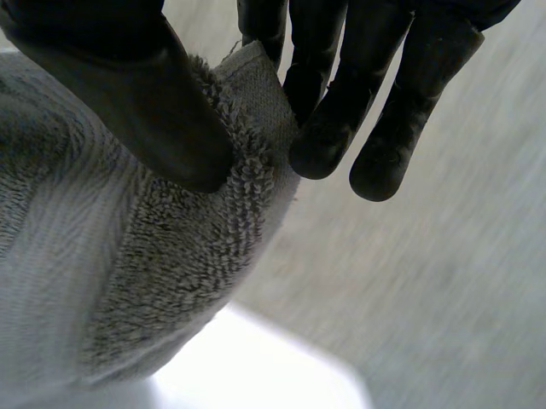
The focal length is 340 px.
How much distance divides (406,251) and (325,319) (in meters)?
0.21

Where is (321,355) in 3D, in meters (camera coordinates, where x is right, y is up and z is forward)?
(0.102, -0.309, 0.669)

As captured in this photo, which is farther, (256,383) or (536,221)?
(536,221)

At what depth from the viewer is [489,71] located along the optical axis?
60.5cm

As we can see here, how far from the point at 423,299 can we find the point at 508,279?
0.545 ft

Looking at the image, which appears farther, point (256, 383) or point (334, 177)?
point (334, 177)

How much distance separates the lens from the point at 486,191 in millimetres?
634

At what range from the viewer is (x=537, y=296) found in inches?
25.62

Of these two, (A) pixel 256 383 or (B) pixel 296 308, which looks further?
(B) pixel 296 308

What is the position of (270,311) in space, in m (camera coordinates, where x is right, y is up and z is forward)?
(0.000, -0.224, 0.685)

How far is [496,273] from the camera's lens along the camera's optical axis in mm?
652

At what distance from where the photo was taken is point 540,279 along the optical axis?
2.122 feet

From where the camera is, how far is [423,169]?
640mm

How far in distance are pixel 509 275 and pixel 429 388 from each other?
27.9 centimetres

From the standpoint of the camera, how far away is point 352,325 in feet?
2.23

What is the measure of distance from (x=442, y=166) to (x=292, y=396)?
1.599ft

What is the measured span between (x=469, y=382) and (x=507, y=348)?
3.96 inches

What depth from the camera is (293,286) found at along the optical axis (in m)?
0.68

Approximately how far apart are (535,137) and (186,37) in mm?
687

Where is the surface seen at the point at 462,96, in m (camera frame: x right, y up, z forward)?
(0.356, 0.194, 0.616)

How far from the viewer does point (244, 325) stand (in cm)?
62.8
